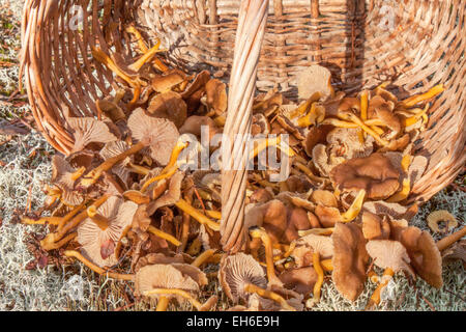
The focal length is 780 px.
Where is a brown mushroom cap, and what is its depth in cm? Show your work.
Location: (349, 260)
Edges: (347, 224), (351, 300)
Span in the image = sqrt((351 - 347)^2 + (300 - 224)^2) = 76 px
Actual span: about 4.8 cm
Distance = focal length * actual span / span in the image = 780 * 4.8 / 76 = 49.3 cm
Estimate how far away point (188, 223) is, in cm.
54.1
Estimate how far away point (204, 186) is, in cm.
57.0
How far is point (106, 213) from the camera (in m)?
0.52
